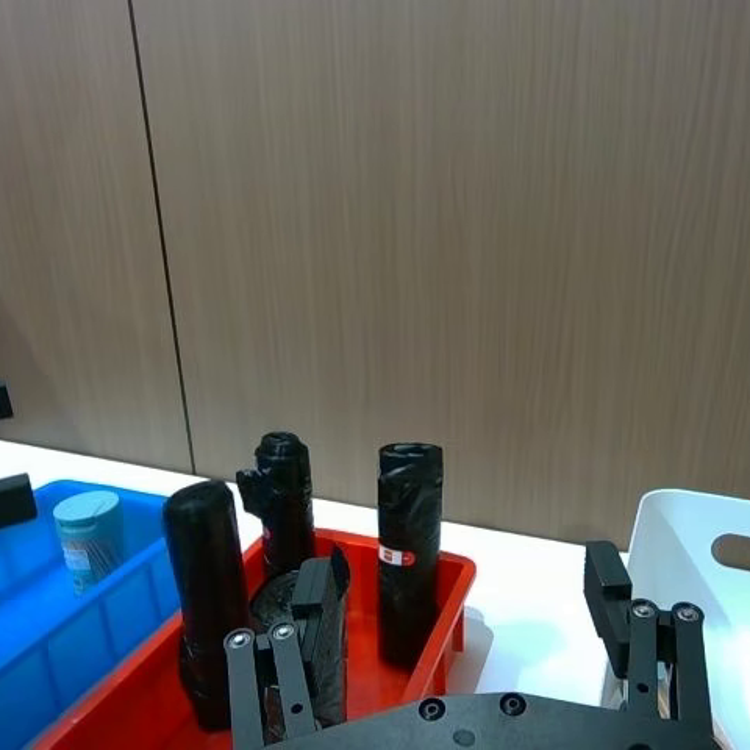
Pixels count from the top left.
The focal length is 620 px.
Q: What does the black roll seen at (x=408, y=464) measure lengthwise?
A: The longest visible dimension of the black roll seen at (x=408, y=464) is 16.3 cm.
Q: How far should the jaws open to grab the black roll seen at (x=408, y=464)?
A: Edge to edge, the black roll seen at (x=408, y=464) spans 4.0 cm.
Q: Guess how far the black roll seen at (x=408, y=464) is from the lens.
A: Along the camera's viewing axis, the black roll seen at (x=408, y=464) is 42.2 cm out.
